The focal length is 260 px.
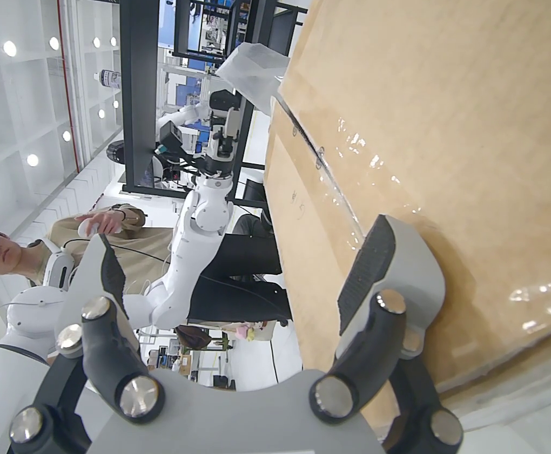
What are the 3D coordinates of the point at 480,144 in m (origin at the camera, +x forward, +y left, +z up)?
(0.092, -0.071, 0.028)

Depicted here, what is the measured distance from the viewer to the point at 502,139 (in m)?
0.087

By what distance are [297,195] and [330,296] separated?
0.100 m

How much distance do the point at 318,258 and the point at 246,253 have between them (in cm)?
76.5

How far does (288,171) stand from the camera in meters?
0.269

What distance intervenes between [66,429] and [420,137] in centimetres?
15.3

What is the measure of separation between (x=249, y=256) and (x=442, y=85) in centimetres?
87.1

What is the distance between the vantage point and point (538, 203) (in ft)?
0.253

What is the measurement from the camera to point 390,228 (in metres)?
0.095

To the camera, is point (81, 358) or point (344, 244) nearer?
point (81, 358)

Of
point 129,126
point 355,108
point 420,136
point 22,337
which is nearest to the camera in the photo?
point 420,136

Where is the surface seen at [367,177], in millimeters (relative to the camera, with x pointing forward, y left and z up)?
(144, -49, 26)

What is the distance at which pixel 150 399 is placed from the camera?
0.188ft

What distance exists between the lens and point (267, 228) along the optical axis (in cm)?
140.5

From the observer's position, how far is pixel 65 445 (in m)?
0.060

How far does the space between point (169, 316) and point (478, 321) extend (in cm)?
70.9

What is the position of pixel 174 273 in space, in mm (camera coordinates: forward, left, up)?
(630, 246, -118)

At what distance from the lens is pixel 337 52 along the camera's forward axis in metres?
0.195

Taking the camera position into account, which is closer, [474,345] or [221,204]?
[474,345]

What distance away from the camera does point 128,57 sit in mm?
570

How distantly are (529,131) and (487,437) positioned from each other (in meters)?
0.270

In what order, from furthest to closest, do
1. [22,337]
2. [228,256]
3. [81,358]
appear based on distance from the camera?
[228,256]
[22,337]
[81,358]

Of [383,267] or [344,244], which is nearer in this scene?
[383,267]
